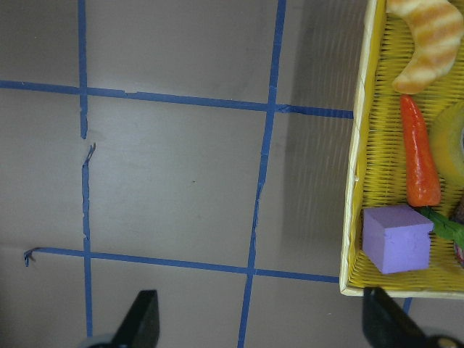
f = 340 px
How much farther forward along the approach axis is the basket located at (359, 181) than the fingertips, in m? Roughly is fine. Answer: 0.25 m
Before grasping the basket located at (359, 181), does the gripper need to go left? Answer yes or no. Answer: no
